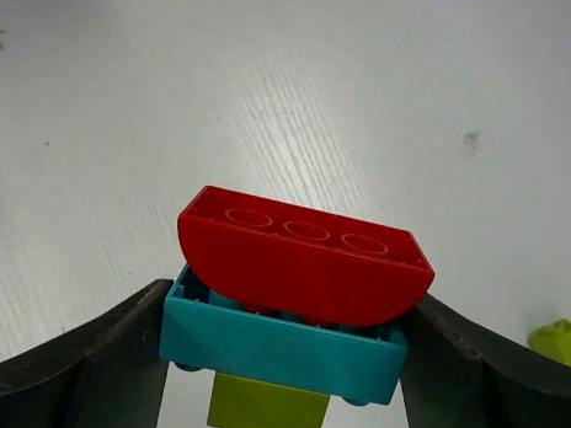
How far is point (137, 281) from me, looking through this camera? Answer in a sentence.
It's about 31.6 cm away.

Now find how far point (137, 281) is from point (278, 89). Tell me briefly.
Close to 17.0 cm.

camera to point (278, 89) distance pls
Answer in a sentence.
Point (278, 89) sits about 36.0 cm away.

what depth is point (27, 217) at
Tell me briefly.
Somewhere near 31.9 cm.

If I'm looking through this camera, how far away is point (267, 194)? Tell me briefly.
About 33.9 cm.

Point (465, 346) or point (377, 53): which one is nearer the camera? Answer in a sentence.
Point (465, 346) is nearer the lens.

Point (282, 55): more than 60 cm from the lens or not? (Y/N)
N

In the actual world, point (267, 194) is how far from point (377, 53)? Answer in a sentence.
The distance is about 14.3 cm.

